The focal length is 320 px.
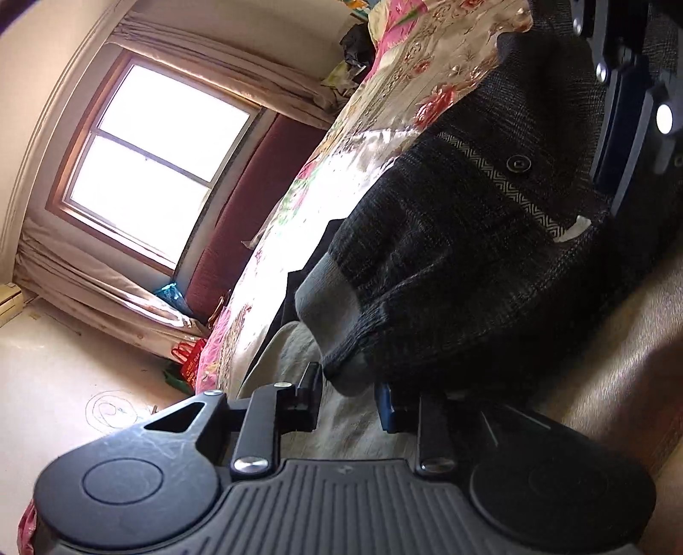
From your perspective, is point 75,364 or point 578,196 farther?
point 75,364

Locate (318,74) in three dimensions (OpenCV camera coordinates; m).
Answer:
(-0.179, -1.623, 1.918)

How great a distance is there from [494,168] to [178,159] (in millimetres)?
2557

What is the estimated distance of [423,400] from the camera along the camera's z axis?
92mm

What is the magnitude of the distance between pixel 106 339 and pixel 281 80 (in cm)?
236.8

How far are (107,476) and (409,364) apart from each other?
0.305 ft

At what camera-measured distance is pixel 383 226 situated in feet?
0.512

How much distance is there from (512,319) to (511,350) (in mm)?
12

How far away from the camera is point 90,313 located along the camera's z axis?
6.114 feet

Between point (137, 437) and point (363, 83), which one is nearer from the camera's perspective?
point (137, 437)

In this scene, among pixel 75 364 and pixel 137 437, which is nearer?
pixel 137 437

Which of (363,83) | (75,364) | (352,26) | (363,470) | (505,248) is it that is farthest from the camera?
(75,364)

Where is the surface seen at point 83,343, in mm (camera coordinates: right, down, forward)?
(-1985, 361, 1820)

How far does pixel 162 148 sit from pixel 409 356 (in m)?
2.646

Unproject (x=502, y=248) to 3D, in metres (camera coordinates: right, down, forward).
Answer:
(0.064, -0.019, 0.116)

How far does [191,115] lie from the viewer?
6.498ft

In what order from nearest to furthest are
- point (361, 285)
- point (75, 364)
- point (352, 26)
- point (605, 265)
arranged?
point (605, 265)
point (361, 285)
point (352, 26)
point (75, 364)

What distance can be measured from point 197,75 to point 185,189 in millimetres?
897

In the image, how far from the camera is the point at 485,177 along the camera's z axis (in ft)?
0.449

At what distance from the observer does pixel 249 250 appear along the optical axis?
2.107 meters

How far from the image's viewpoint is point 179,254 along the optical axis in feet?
7.372

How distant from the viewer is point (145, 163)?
1.996 metres

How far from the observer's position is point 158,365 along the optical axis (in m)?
2.231
